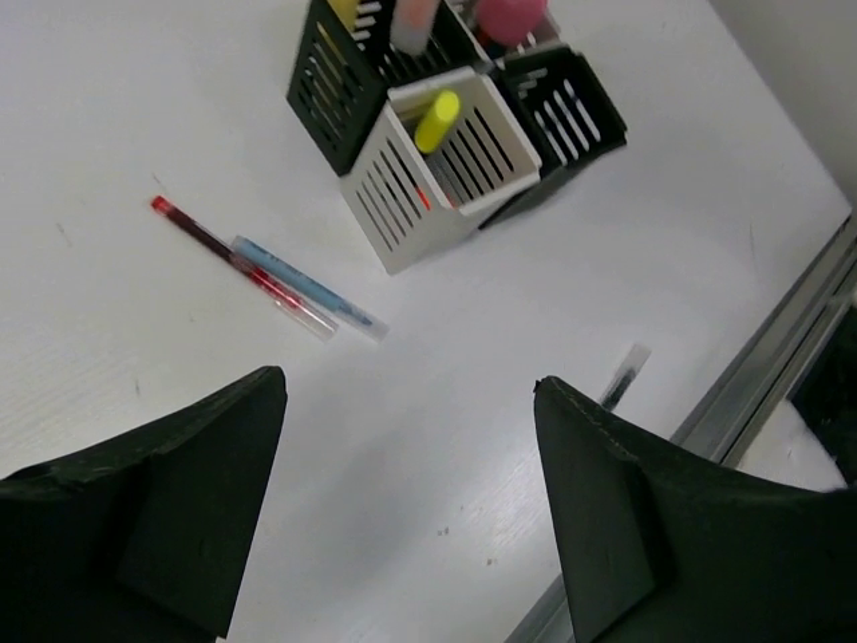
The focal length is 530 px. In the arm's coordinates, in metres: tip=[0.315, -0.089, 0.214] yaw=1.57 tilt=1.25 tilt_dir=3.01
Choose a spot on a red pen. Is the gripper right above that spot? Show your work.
Red pen: at (224, 252)
Where the gripper would land: (299, 453)
Offset right in the picture ≈ -0.061 m
Offset up in the picture ≈ 0.123 m
Picture right, in the arm's axes = (cos(yaw), sin(yaw)) = (cos(1.57), sin(1.57)) = (0.001, 1.000)
Picture up, in the arm's axes = (-sin(yaw), cos(yaw)) = (-1.000, 0.001)
Move = offset right × picture right + offset up × picture up = -0.061 × (0.001, 1.000) + 0.123 × (-1.000, 0.001) = (-0.123, -0.061) m
Target = tip + move = (0.315, -0.089) + (-0.123, -0.061) = (0.192, -0.150) m
Distance to move = √((-0.123)² + (-0.061)²) = 0.137 m
Lined up (within 0.02 m)? 0.137 ≥ 0.02, so no
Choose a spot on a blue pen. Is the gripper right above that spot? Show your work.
Blue pen: at (309, 287)
Where the gripper would land: (299, 453)
Offset right in the picture ≈ -0.004 m
Offset up in the picture ≈ 0.109 m
Picture right, in the arm's axes = (cos(yaw), sin(yaw)) = (cos(1.57), sin(1.57)) = (0.001, 1.000)
Picture up, in the arm's axes = (-sin(yaw), cos(yaw)) = (-1.000, 0.001)
Move = offset right × picture right + offset up × picture up = -0.004 × (0.001, 1.000) + 0.109 × (-1.000, 0.001) = (-0.109, -0.004) m
Target = tip + move = (0.315, -0.089) + (-0.109, -0.004) = (0.206, -0.093) m
Distance to move = √((-0.109)² + (-0.004)²) = 0.109 m
Lined up (within 0.02 m)? 0.109 ≥ 0.02, so no
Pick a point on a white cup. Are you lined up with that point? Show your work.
White cup: at (442, 166)
Where the gripper would land: (299, 453)
Offset right in the picture ≈ 0.085 m
Offset up in the picture ≈ 0.217 m
Picture right, in the arm's axes = (cos(yaw), sin(yaw)) = (cos(1.57), sin(1.57)) = (0.001, 1.000)
Picture up, in the arm's axes = (-sin(yaw), cos(yaw)) = (-1.000, 0.001)
Move = offset right × picture right + offset up × picture up = 0.085 × (0.001, 1.000) + 0.217 × (-1.000, 0.001) = (-0.217, 0.085) m
Target = tip + move = (0.315, -0.089) + (-0.217, 0.085) = (0.098, -0.004) m
Distance to move = √((-0.217)² + 0.085²) = 0.233 m
Lined up (within 0.02 m)? 0.233 ≥ 0.02, so no
